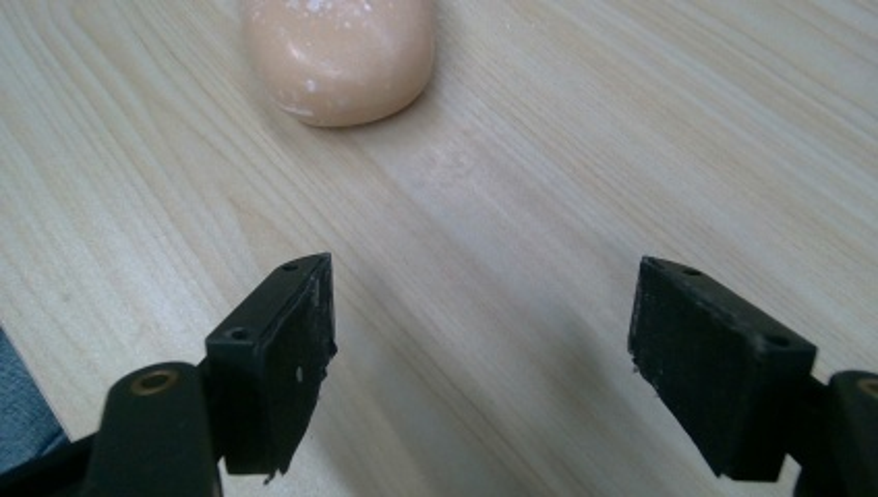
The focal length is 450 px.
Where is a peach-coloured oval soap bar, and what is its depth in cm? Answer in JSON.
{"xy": [340, 50], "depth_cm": 12.0}
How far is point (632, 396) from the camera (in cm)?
11.4
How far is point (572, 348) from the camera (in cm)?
11.8
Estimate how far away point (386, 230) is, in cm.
13.0
